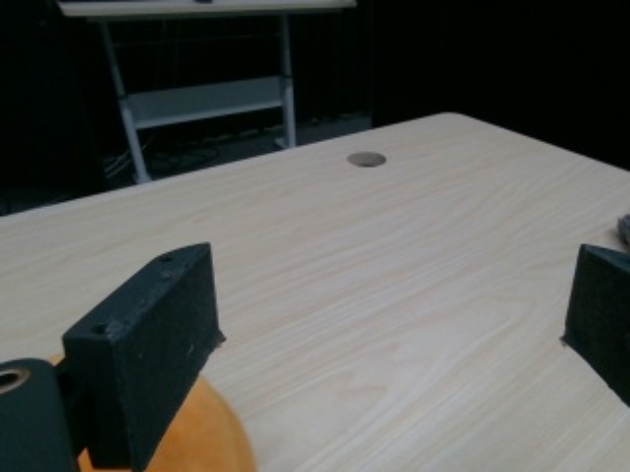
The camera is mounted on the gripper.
From the camera's viewpoint, the farther of the spot at (566, 303) and the spot at (357, 238) is the spot at (357, 238).
The depth of the spot at (579, 386) is 0.245 m.
Depth-wise, of the spot at (317, 412) and the spot at (315, 24), the nearer is the spot at (317, 412).
Of the spot at (239, 276) and the spot at (597, 337), the one farther from the camera is the spot at (239, 276).
The spot at (317, 412) and the spot at (579, 386) are 0.159 m apart.
